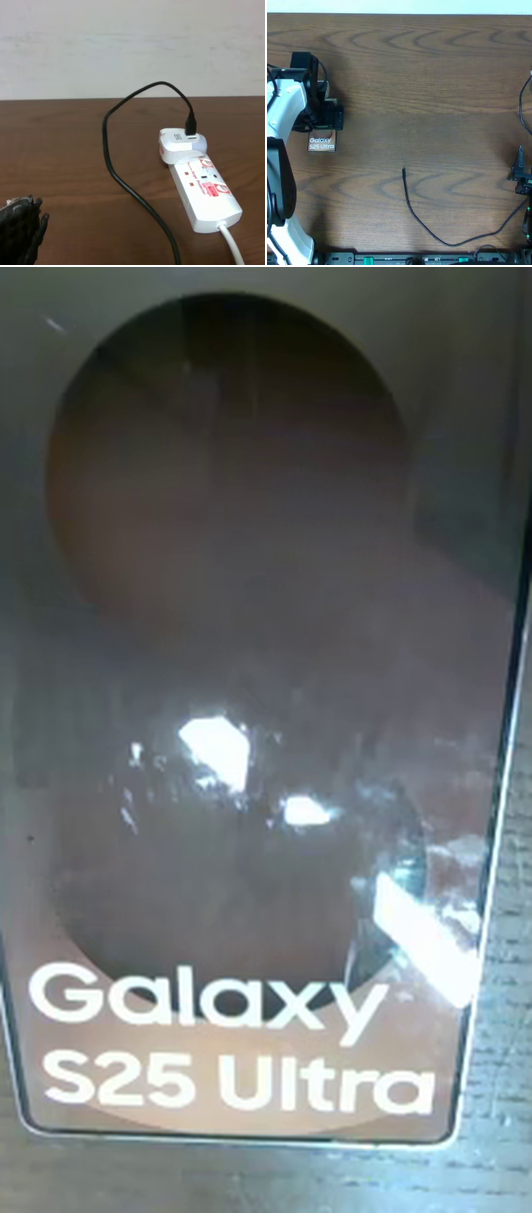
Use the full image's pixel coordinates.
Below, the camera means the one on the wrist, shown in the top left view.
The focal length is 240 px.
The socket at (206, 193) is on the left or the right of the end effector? right
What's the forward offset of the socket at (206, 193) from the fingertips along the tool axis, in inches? around 6.9 in
